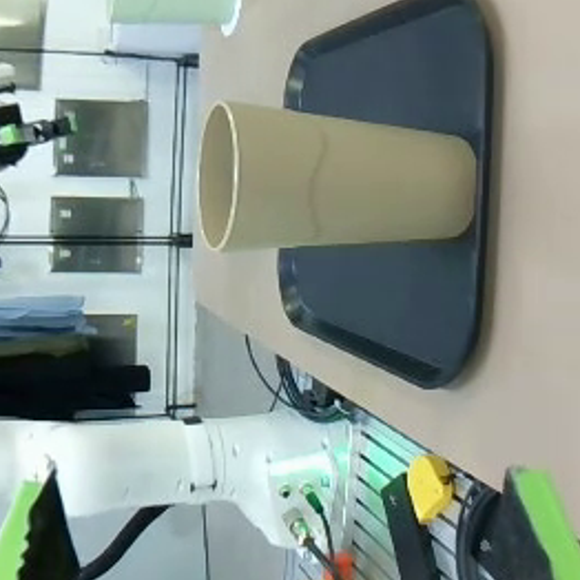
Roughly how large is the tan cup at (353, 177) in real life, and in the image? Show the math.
Real size ≈ 16.9 cm
Edge pixels: (198, 177), (474, 177)
Apparent size = 474 - 198 = 276 px
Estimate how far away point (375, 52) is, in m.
0.606
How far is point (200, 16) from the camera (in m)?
0.993
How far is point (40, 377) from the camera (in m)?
4.092
